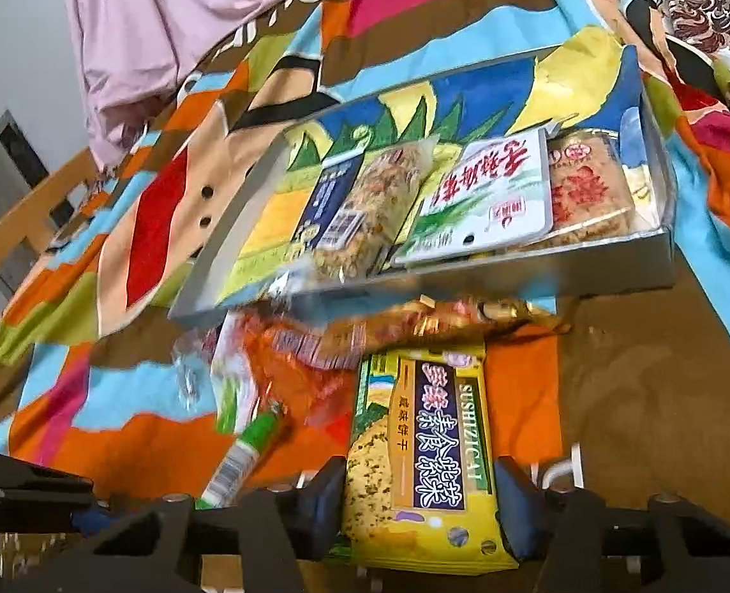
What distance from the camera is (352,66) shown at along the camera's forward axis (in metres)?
0.490

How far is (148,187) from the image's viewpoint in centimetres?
50.7

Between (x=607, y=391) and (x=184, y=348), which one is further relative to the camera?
(x=184, y=348)

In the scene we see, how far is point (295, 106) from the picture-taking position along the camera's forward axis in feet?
1.685

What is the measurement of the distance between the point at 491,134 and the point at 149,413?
0.333 m

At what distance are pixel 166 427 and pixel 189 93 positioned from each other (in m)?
0.497

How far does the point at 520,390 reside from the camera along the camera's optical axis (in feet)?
0.578

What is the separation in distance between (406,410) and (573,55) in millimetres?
336

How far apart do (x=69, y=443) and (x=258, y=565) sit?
36.1 cm

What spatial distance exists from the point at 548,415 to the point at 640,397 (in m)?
0.036

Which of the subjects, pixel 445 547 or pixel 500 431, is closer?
pixel 445 547

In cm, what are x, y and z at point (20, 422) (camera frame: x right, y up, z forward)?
(-32.2, -10.1, 34.4)

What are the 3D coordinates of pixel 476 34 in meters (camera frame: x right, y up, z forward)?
(0.102, 0.266, 0.417)

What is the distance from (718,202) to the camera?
7.16 inches

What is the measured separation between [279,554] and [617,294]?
0.188 meters

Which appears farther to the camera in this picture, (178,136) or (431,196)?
(178,136)

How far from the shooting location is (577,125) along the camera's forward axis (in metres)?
0.305

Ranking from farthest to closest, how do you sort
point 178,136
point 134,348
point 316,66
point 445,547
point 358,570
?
point 178,136 > point 316,66 > point 134,348 > point 358,570 > point 445,547

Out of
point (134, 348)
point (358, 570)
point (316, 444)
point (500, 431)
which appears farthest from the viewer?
point (134, 348)

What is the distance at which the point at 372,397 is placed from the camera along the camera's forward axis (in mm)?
152

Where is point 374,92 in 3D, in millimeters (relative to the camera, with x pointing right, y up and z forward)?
(5, 200, 438)

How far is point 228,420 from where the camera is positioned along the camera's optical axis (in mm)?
287

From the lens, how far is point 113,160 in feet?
2.787
